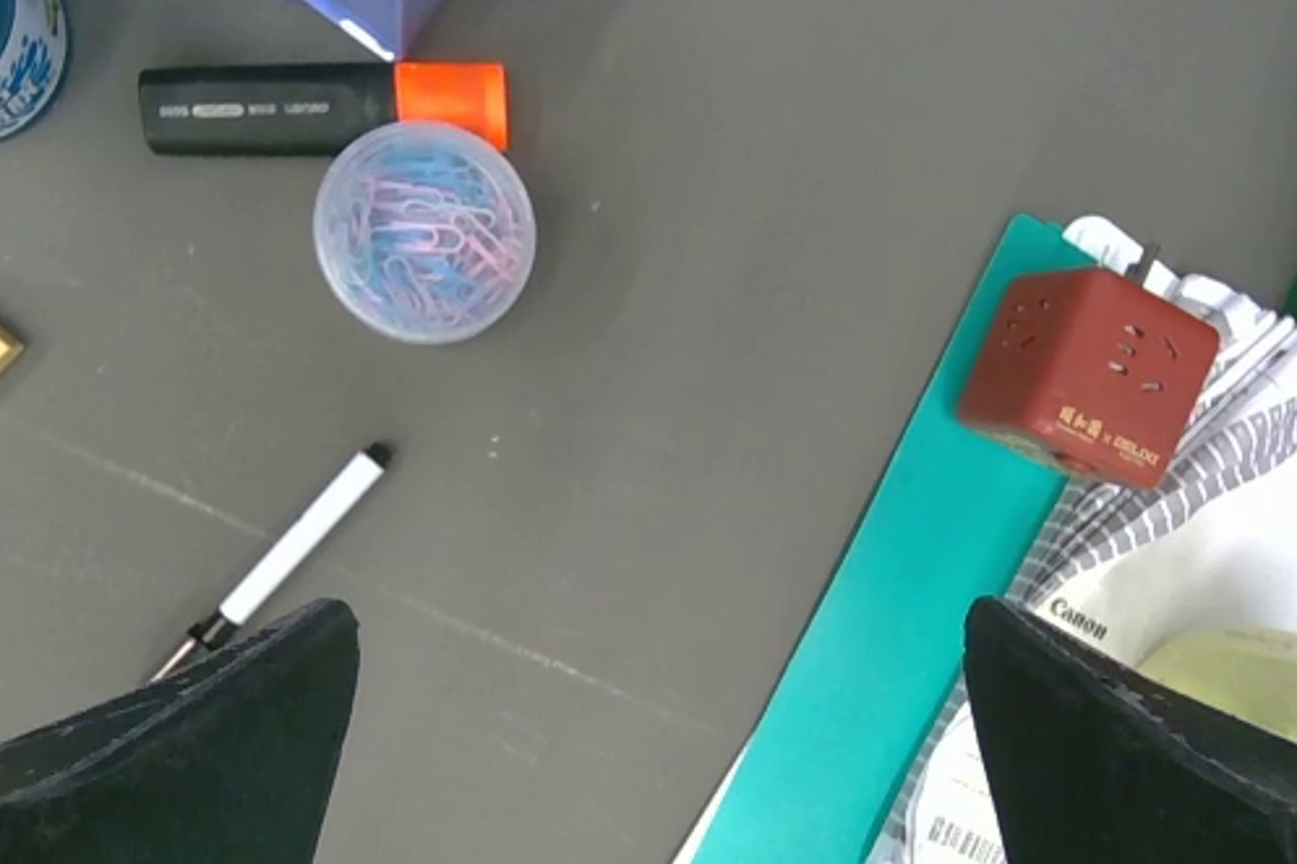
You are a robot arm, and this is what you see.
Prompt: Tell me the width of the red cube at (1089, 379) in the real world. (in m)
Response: 0.071 m

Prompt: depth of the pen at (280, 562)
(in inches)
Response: I'd estimate 12.6 in.

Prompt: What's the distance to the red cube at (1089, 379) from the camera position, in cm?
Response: I'd estimate 31.9 cm.

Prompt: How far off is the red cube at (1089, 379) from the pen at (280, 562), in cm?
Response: ~26.0 cm

